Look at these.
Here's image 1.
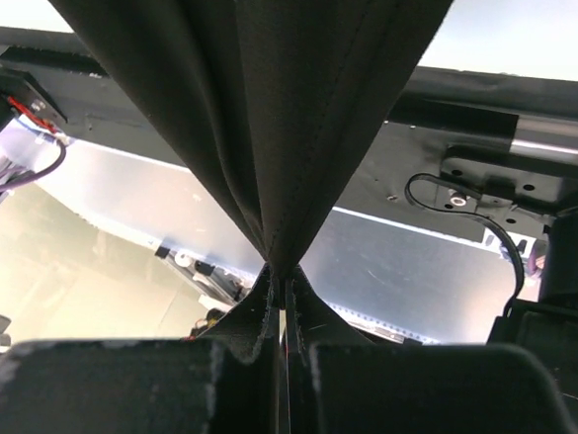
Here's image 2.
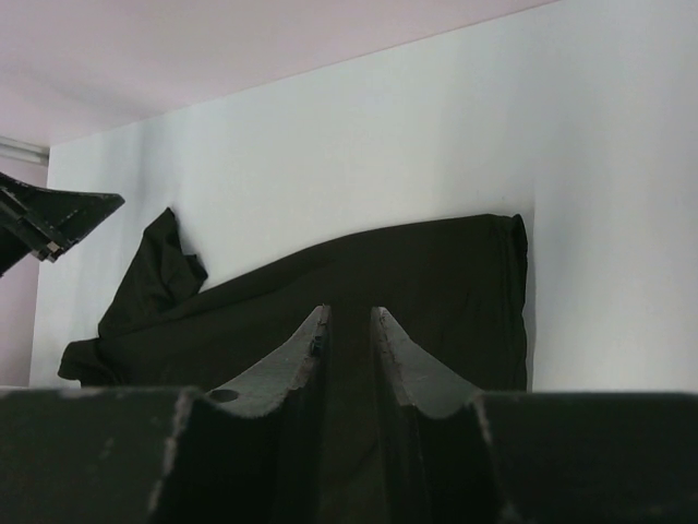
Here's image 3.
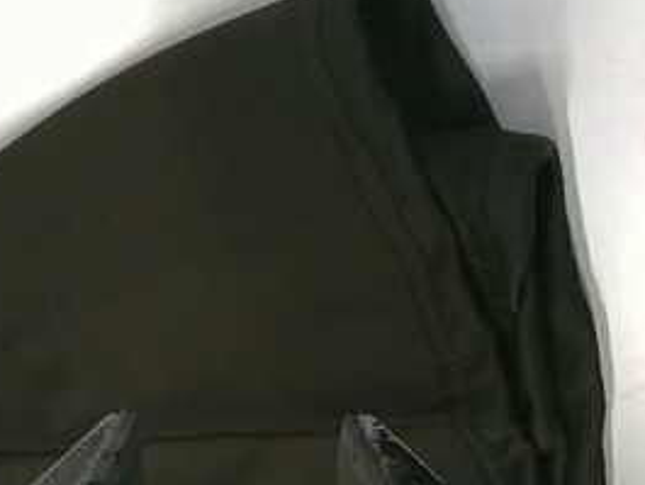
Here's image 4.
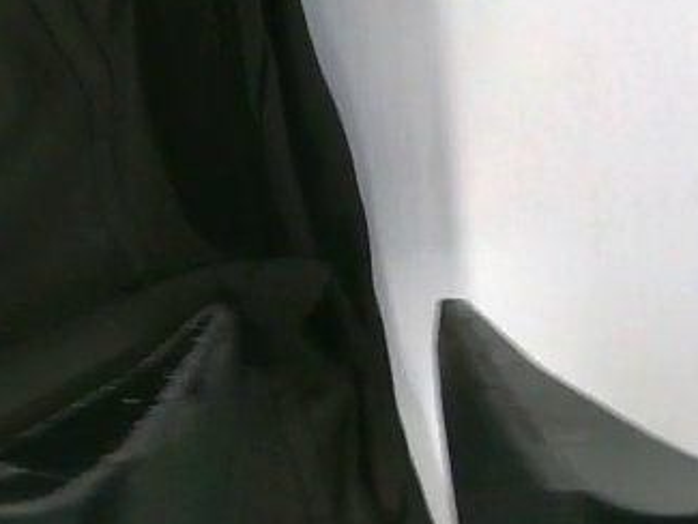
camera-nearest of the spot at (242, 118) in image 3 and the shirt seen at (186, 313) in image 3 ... The spot at (242, 118) in image 3.
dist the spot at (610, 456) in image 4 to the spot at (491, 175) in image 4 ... 85 millimeters.
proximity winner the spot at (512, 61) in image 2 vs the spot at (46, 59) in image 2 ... The spot at (512, 61) in image 2.
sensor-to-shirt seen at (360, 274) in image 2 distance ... 387 millimeters.
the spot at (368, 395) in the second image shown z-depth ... 374 millimeters.
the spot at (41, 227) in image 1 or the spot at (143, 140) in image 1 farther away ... The spot at (41, 227) in image 1.
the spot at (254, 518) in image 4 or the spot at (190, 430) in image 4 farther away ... The spot at (254, 518) in image 4.
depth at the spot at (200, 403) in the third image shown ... 272 millimeters.
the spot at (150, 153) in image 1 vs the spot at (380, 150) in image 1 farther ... The spot at (150, 153) in image 1.
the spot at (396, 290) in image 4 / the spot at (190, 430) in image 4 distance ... 81 millimeters.
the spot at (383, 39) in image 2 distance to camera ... 377 millimeters.
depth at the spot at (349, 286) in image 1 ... 558 millimeters.
